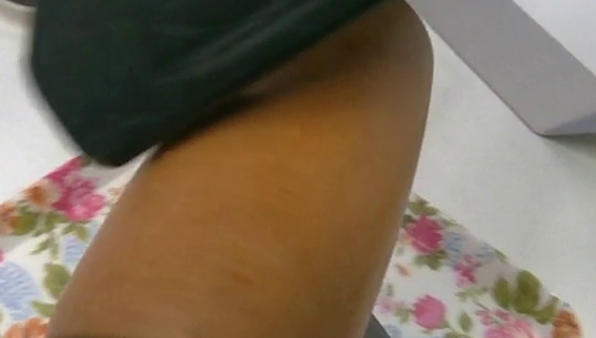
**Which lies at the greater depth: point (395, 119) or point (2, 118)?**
point (2, 118)

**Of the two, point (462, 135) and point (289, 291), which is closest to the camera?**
point (289, 291)

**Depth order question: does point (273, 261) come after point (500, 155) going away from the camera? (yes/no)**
no

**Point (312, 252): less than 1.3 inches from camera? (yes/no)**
no

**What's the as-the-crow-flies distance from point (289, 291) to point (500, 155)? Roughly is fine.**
11 inches

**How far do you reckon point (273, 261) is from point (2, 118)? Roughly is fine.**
11 inches

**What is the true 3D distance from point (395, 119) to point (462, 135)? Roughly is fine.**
10 inches

